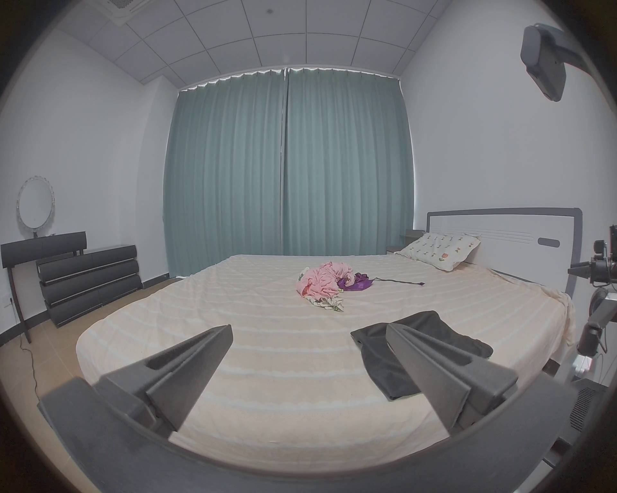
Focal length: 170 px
Input: farther from camera: the spot at (178, 165) or the spot at (448, 307)?
Output: Of the spot at (178, 165) and the spot at (448, 307), the camera is farther from the spot at (178, 165).
Input: I'd like to know the distance between the spot at (435, 143) and the spot at (257, 123).
Output: The spot at (435, 143) and the spot at (257, 123) sit about 7 ft from each other.
Input: Can you measure the spot at (448, 307) to the spot at (369, 241)?
Output: Straight-line distance, the spot at (448, 307) to the spot at (369, 241): 5 ft.
Input: Is the spot at (257, 123) less than 10 ft out from the lens? True or false?
Output: True
Input: How far is the spot at (156, 222) from me, looking through this camera?
Output: By my estimate, the spot at (156, 222) is 6 ft from the camera.
Input: Find the distance between the spot at (406, 281) and the camera.
Output: The camera's distance to the spot at (406, 281) comes out to 3 ft.
Input: What's the distance to the spot at (369, 241) from the camera position?
Output: The spot at (369, 241) sits 6 ft from the camera.
Input: What's the distance to the spot at (435, 143) from the camera position?
Output: The camera is separated from the spot at (435, 143) by 4 ft.
